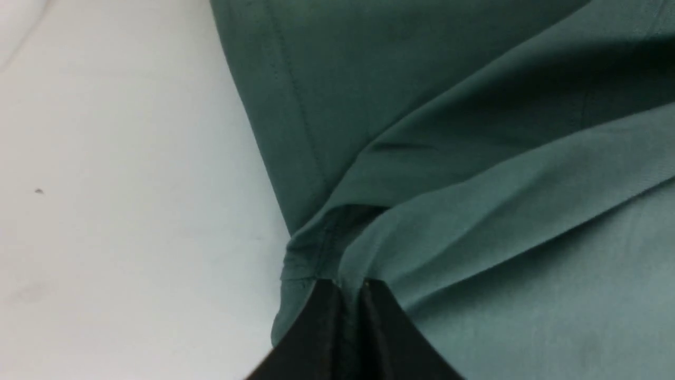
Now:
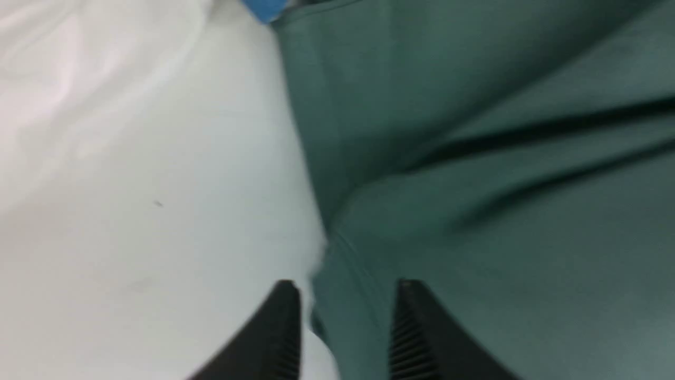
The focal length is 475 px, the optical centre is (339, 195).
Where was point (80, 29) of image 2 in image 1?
out of view
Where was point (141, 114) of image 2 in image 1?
[34, 83]
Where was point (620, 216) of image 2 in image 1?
[653, 223]
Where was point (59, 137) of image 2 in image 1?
out of view
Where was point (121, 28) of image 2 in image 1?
out of view
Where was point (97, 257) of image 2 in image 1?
out of view
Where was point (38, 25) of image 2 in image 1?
out of view
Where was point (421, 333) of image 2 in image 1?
on the gripper
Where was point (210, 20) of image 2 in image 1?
out of view
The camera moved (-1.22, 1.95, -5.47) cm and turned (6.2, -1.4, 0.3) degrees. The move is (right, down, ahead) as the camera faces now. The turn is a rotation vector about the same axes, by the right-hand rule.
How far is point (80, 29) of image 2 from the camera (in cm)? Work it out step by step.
Match in image 1: out of view, so can't triangulate
Estimated depth ≈ 22.3 cm
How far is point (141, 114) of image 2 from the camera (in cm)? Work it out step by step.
Match in image 1: (34, 83)
Lens distortion: small
Without the rotation = (34, 83) rotated by (-6.2, 1.4, -0.3) degrees = (55, 139)
Parallax in x = 55 - 141 = -86 px
Pixels from centre = 55 - 339 = -284 px
Depth = (focal length · move right - pixels from centre · move ahead) / parallax = (475 · (-1.22) - (-284) · (-5.47)) / (-86) = (-579.5 - 1553.48) / (-86) = -2132.98 / (-86) = 24.8 cm
